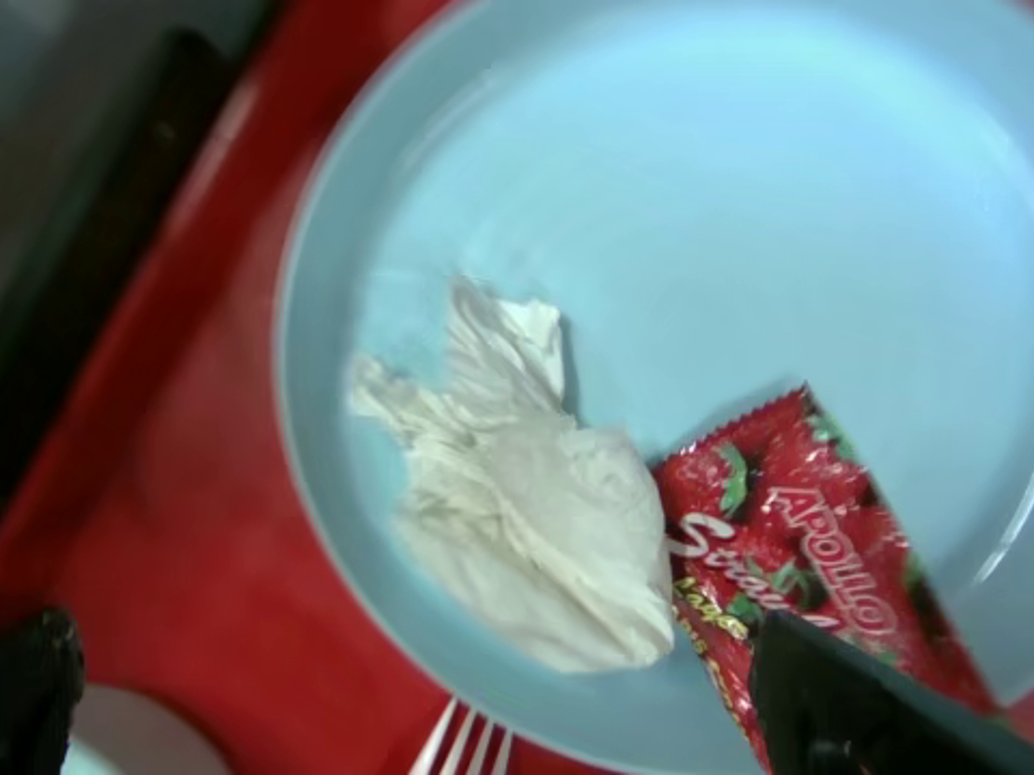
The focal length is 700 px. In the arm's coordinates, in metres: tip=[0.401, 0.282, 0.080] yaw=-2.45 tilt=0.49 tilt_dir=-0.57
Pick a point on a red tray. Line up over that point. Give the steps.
Red tray: at (151, 537)
Going straight down, the gripper lands at: (459, 554)
Gap right in the image: about -0.089 m
Gap up in the image: about -0.004 m
Image right, in the arm's axes = (cos(yaw), sin(yaw)) = (cos(-2.45), sin(-2.45)) = (-0.770, -0.638)
Image up, in the arm's axes = (-sin(yaw), cos(yaw)) = (0.638, -0.770)
Move = gap right * image right + gap up * image up = -0.089 * (-0.770, -0.638) + (-0.004) * (0.638, -0.770) = (0.066, 0.060) m
Goal = tip + move = (0.401, 0.282) + (0.066, 0.060) = (0.467, 0.342) m
Distance to move = sqrt(0.066^2 + 0.060^2) = 0.089 m
Lined up to begin with (within 0.02 m)? 0.089 >= 0.02, so no
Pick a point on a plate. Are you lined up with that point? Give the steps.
Plate: at (789, 181)
Going straight down, the gripper lands at: (459, 554)
Gap right in the image: about 0.075 m
Gap up in the image: about 0.086 m
Image right, in the arm's axes = (cos(yaw), sin(yaw)) = (cos(-2.45), sin(-2.45)) = (-0.770, -0.638)
Image up, in the arm's axes = (-sin(yaw), cos(yaw)) = (0.638, -0.770)
Move = gap right * image right + gap up * image up = 0.075 * (-0.770, -0.638) + 0.086 * (0.638, -0.770) = (-0.003, -0.114) m
Goal = tip + move = (0.401, 0.282) + (-0.003, -0.114) = (0.398, 0.168) m
Distance to move = sqrt((-0.003)^2 + (-0.114)^2) = 0.114 m
Lined up (within 0.02 m)? 0.114 >= 0.02, so no
